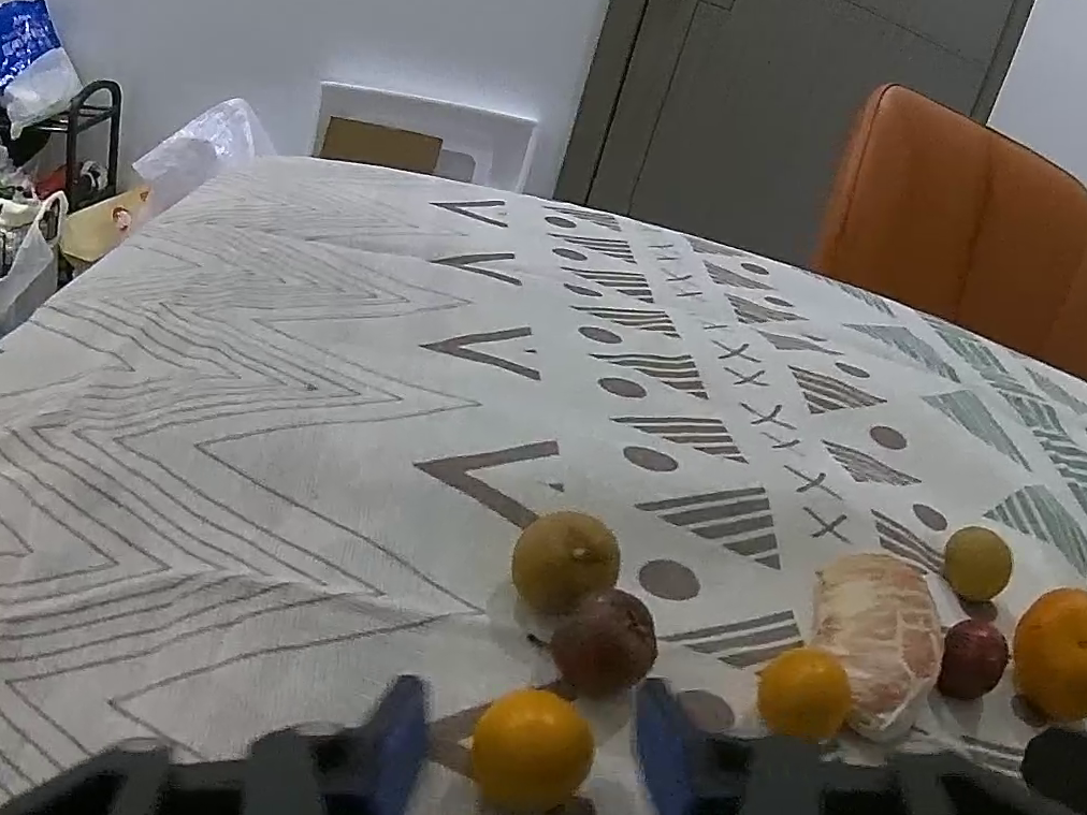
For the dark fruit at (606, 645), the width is 2.5 cm.
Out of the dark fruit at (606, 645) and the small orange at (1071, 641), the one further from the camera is the small orange.
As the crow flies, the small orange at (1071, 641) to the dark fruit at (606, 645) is 15.5 cm.
